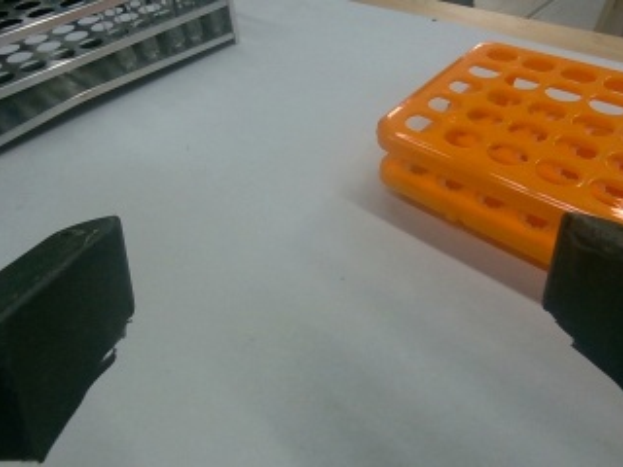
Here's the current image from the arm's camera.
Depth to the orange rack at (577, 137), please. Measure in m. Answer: about 0.197 metres
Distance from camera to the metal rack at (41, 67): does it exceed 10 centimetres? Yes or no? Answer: yes
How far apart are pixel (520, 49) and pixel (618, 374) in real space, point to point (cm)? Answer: about 24.4 centimetres
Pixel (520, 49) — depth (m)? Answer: about 0.260 metres
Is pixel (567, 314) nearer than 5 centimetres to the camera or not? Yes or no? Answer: no
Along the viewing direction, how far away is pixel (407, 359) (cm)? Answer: about 17.9 centimetres
